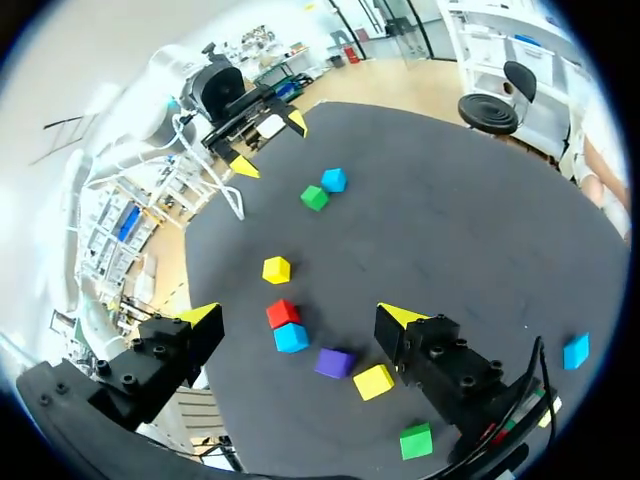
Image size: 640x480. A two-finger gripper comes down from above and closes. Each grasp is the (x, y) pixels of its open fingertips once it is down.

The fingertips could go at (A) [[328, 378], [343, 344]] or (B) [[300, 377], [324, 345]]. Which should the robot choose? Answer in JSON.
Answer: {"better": "A", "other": "slips"}

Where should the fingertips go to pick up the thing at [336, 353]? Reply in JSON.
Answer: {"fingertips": [[333, 383], [345, 342]]}

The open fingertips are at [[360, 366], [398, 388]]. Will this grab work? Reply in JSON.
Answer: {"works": true}

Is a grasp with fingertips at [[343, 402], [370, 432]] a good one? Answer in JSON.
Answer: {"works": false, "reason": "misses"}

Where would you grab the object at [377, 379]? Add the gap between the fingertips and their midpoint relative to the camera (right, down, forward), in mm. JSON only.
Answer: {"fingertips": [[355, 390], [398, 368]], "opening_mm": 53, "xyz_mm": [76, 159, 176]}

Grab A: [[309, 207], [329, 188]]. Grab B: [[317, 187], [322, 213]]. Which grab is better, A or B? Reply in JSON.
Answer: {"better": "B", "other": "blocked"}

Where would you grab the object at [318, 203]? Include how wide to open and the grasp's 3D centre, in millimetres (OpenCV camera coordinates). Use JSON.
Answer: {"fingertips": [[300, 212], [324, 187]], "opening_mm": 64, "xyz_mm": [12, -60, 382]}

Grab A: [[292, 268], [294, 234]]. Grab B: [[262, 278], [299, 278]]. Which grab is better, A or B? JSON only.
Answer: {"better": "B", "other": "finger_hits_object"}

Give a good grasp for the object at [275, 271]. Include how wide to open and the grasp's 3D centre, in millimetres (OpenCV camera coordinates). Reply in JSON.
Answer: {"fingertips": [[274, 293], [283, 254]], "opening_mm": 67, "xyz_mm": [-42, 65, 328]}

